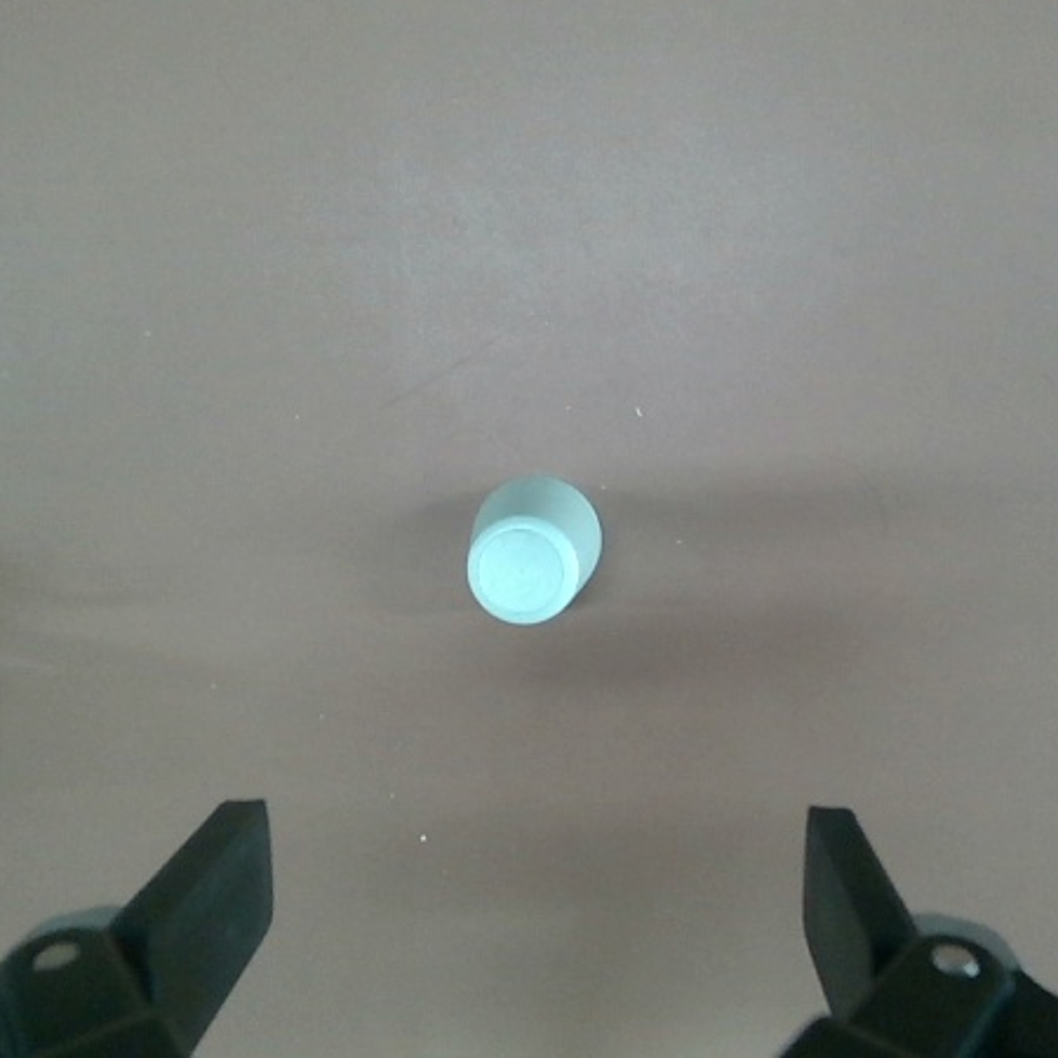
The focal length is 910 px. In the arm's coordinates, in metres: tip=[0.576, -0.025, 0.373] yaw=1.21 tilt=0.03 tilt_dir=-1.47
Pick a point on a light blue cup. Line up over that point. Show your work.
Light blue cup: pixel (537, 534)
Going straight down, the gripper lands at: (598, 519)
Offset right in the image ≈ -0.028 m
Offset up in the image ≈ 0.006 m
Image right, in the arm's axes = (cos(yaw), sin(yaw)) = (cos(1.21), sin(1.21)) = (0.353, 0.936)
Image up, in the arm's axes = (-sin(yaw), cos(yaw)) = (-0.936, 0.353)
Move = offset right * image right + offset up * image up = -0.028 * (0.353, 0.936) + 0.006 * (-0.936, 0.353) = (-0.015, -0.024) m
Goal = tip + move = (0.576, -0.025) + (-0.015, -0.024) = (0.561, -0.049) m
Length of the move = sqrt((-0.015)^2 + (-0.024)^2) = 0.028 m
Already lined up (within 0.02 m)? 0.028 >= 0.02, so no
